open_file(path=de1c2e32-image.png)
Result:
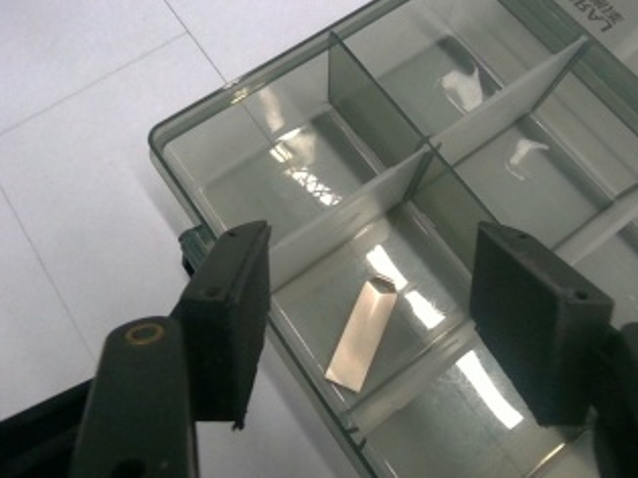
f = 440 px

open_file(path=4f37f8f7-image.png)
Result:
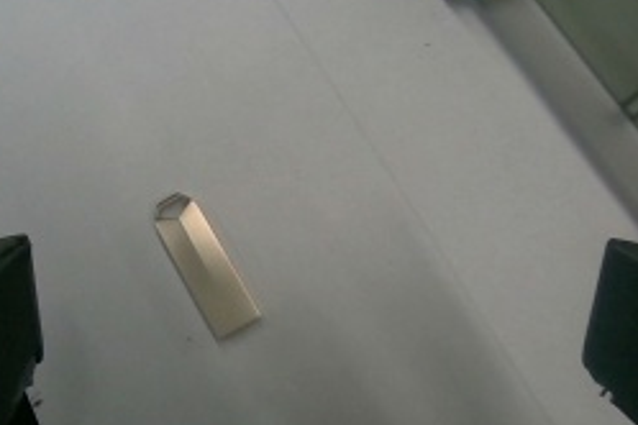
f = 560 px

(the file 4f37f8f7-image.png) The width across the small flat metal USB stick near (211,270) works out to 13 millimetres.
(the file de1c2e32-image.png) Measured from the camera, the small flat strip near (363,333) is 142 millimetres away.
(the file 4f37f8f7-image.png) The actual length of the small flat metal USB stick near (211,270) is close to 40 millimetres.
